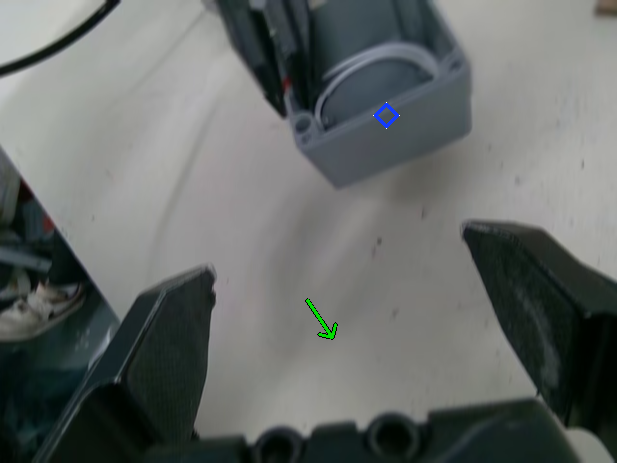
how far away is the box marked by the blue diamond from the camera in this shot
around 0.135 meters
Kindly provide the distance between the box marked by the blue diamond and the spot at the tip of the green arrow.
around 0.100 meters
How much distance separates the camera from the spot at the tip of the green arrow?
around 0.174 meters
